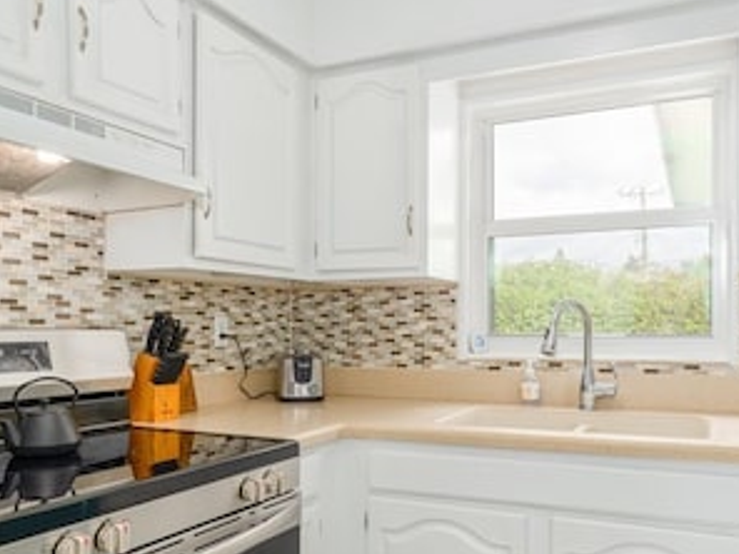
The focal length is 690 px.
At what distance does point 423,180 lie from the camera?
237cm

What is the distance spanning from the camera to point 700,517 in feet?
4.99

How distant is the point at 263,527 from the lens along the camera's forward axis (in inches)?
62.3

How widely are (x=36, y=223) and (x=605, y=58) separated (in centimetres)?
174

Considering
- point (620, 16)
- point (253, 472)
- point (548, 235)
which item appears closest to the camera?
point (253, 472)

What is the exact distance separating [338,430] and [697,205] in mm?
1434

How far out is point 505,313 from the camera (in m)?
2.58

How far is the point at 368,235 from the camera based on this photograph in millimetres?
2438

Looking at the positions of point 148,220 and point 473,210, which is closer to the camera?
point 148,220

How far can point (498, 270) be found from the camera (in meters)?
2.64

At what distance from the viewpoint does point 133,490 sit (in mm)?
1260

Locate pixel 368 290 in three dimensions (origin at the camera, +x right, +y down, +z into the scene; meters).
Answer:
(0.01, 0.06, 2.75)

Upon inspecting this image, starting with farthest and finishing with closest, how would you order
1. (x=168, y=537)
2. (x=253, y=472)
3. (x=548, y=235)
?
(x=548, y=235)
(x=253, y=472)
(x=168, y=537)

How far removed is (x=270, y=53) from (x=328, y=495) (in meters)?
1.44

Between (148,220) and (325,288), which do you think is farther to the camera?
(325,288)

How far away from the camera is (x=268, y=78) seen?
236cm

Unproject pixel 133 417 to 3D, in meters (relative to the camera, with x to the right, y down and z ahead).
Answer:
(-0.66, 0.41, 2.04)

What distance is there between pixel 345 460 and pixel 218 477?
55 cm

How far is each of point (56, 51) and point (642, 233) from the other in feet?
6.04

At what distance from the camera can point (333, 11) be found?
8.27 ft

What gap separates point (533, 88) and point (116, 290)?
1.58 meters

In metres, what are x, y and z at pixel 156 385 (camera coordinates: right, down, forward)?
(-0.60, 0.32, 2.04)

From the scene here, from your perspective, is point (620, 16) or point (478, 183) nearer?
point (620, 16)
